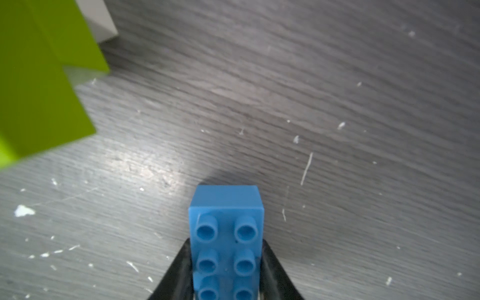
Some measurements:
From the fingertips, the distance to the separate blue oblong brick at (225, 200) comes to 3.7 cm.
